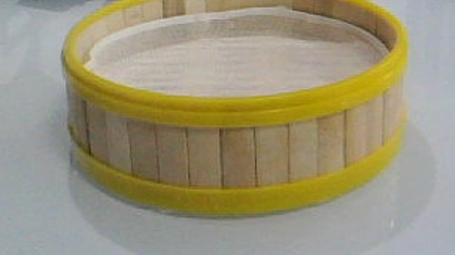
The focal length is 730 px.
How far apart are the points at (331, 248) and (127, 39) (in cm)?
23.8
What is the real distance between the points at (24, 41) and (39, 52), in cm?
3.9
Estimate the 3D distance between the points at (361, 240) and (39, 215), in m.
0.18
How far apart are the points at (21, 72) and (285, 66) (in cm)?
22.4
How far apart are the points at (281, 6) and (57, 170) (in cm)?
21.6
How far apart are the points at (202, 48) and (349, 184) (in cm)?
18.8
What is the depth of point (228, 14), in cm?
57.7
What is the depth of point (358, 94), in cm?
40.3
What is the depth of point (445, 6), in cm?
73.3
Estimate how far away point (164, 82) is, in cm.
49.9
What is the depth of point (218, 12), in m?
0.58
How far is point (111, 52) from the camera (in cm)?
51.6
